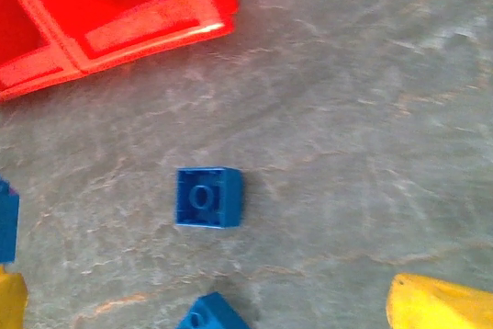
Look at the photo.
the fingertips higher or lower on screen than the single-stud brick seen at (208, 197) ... lower
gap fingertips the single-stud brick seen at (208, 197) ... 4 inches
